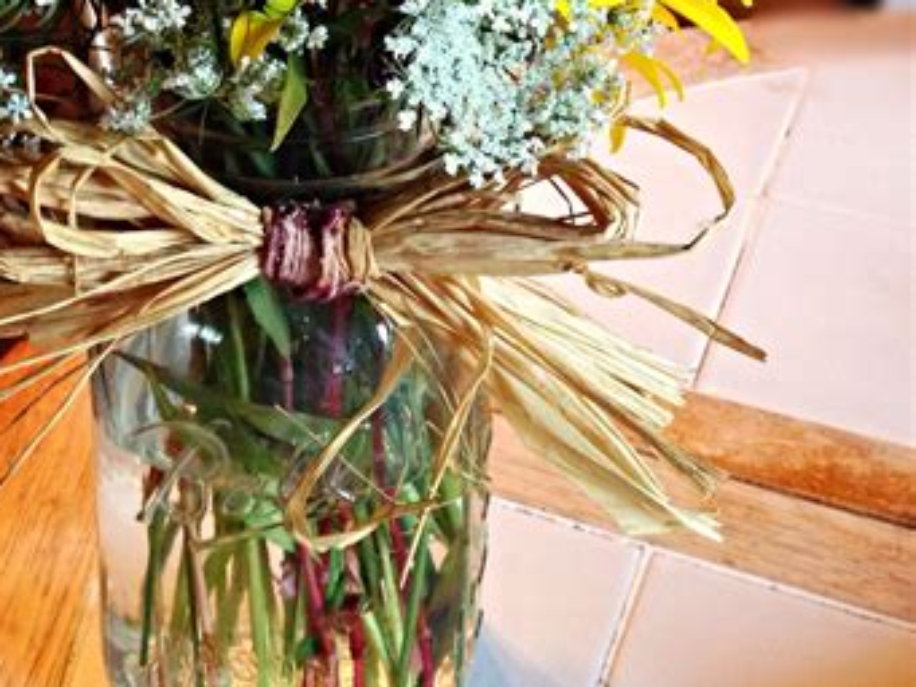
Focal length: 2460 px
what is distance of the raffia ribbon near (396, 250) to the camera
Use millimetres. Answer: 536 mm from the camera.
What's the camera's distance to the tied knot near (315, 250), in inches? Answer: I'd say 20.8 in.
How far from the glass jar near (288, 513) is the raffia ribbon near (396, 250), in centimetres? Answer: ~6.3 cm
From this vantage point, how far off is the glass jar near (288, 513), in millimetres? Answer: The camera is 541 mm from the glass jar near (288, 513).
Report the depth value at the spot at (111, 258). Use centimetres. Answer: Roughly 53.5 cm.
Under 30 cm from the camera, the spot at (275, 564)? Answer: no
